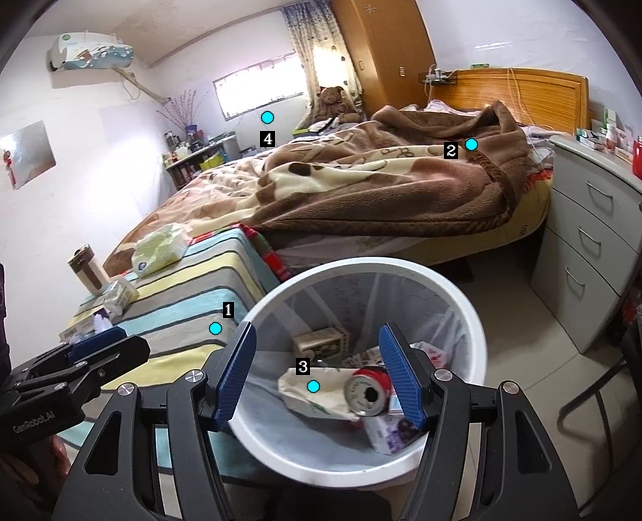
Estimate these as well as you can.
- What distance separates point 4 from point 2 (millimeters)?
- 2324 mm or so.
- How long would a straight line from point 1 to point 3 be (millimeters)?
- That's roughly 133 mm.
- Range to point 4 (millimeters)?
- Somewhere near 2280 mm.
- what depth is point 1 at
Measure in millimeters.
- It's 274 mm away.
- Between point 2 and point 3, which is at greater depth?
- That's point 2.
